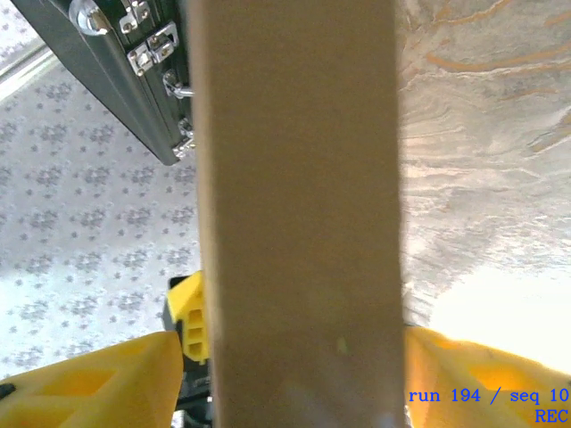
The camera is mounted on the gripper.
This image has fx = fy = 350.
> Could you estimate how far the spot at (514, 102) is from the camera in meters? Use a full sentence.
The camera sees the spot at (514, 102) at a depth of 0.114 m.
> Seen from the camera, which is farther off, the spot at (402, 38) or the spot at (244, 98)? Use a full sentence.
As for the spot at (402, 38) and the spot at (244, 98), the farther away is the spot at (402, 38).
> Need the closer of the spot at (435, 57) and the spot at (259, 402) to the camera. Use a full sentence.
Comparing the spot at (435, 57) with the spot at (259, 402), the nearer to the camera is the spot at (259, 402).
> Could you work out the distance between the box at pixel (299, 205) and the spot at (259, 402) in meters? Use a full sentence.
The Euclidean distance from the box at pixel (299, 205) to the spot at (259, 402) measures 0.048 m.
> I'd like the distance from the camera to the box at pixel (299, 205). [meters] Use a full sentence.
The z-distance from the camera to the box at pixel (299, 205) is 0.078 m.
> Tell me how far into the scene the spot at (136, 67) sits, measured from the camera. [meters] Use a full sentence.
The spot at (136, 67) has a depth from the camera of 0.243 m.
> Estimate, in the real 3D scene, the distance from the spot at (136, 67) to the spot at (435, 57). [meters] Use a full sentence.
Taking depth into account, the spot at (136, 67) and the spot at (435, 57) are 0.204 m apart.
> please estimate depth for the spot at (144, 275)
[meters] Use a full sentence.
By my estimate, the spot at (144, 275) is 0.709 m from the camera.
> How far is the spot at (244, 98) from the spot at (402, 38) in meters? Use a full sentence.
The distance separating the spot at (244, 98) and the spot at (402, 38) is roughly 0.085 m.
